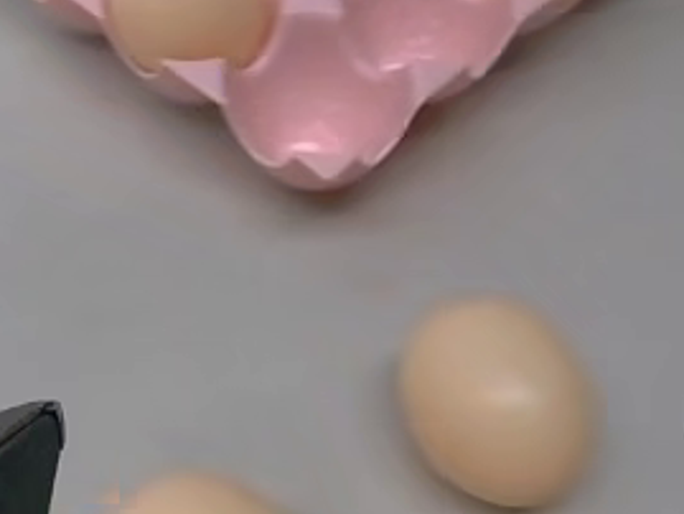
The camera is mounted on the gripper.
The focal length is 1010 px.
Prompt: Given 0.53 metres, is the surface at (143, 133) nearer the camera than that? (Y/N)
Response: Y

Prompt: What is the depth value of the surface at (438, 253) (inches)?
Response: 10.6

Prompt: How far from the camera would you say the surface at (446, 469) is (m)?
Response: 0.208

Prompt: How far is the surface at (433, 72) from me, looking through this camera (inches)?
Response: 10.7

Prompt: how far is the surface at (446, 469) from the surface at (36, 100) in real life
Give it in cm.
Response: 16.4

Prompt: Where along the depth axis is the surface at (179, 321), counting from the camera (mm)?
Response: 243

